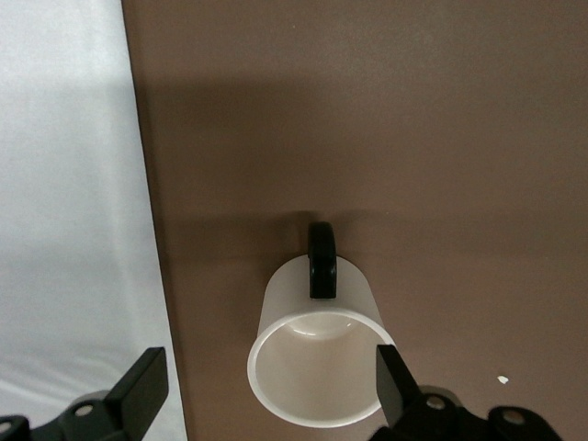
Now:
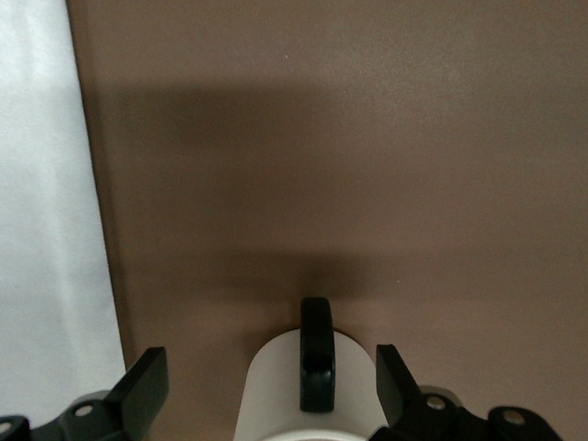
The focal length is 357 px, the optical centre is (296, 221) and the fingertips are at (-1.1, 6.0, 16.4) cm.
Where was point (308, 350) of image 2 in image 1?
[316, 254]
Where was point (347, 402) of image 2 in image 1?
[347, 295]
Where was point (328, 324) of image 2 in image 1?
[331, 238]
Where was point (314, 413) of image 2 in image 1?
[321, 299]
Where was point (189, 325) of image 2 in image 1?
[217, 259]
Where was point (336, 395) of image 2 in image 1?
[337, 290]
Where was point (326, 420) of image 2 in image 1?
[330, 302]
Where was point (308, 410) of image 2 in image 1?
[316, 297]
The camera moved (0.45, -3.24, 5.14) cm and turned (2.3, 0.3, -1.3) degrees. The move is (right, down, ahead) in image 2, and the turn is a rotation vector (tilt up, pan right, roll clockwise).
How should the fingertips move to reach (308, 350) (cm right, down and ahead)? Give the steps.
Same point in image 1: (316, 254)
Lens distortion: small
Corrected for the turn = (316, 254) rotated by (-2.3, -0.3, 1.3) degrees = (313, 269)
Disparity in y = 269 - 350 = -81 px
Pixels from centre = 269 - 221 = 48 px
Depth = (focal length * move down - pixels from centre * move ahead) / disparity = (357 * (-3.24) - 48 * 5.14) / (-81) = (-1156.68 - 246.72) / (-81) = -1403.4 / (-81) = 17.3 cm
Right of the camera = (x - centre x) * depth / focal length = (308 - 296) * 17.3 / 357 = 0.6 cm
Down from the camera = (y - centre y) * depth / focal length = (350 - 221) * 17.3 / 357 = 6.3 cm
Offset = (right, down, depth) - fingertips = (0.6, 6.3, 17.3) - (-1.1, 6.0, 16.4) = (1.7, 0.3, 0.9) cm
Would closing now pinch that exact spot? maybe
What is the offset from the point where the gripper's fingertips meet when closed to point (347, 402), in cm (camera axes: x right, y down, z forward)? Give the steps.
Same point in image 1: (347, 295)
Lens distortion: small
Corrected for the turn = (347, 295) rotated by (-2.3, -0.3, 1.3) degrees = (344, 311)
Disparity in y = 311 - 402 = -91 px
Pixels from centre = 311 - 221 = 90 px
Depth = (focal length * move down - pixels from centre * move ahead) / disparity = (357 * (-3.24) - 90 * 5.14) / (-91) = (-1156.68 - 462.6) / (-91) = -1619.28 / (-91) = 17.8 cm
Right of the camera = (x - centre x) * depth / focal length = (347 - 296) * 17.8 / 357 = 2.5 cm
Down from the camera = (y - centre y) * depth / focal length = (402 - 221) * 17.8 / 357 = 9.0 cm
Offset = (right, down, depth) - fingertips = (2.5, 9.0, 17.8) - (-1.1, 6.0, 16.4) = (3.6, 3.0, 1.4) cm
Would closing now pinch that exact spot? no
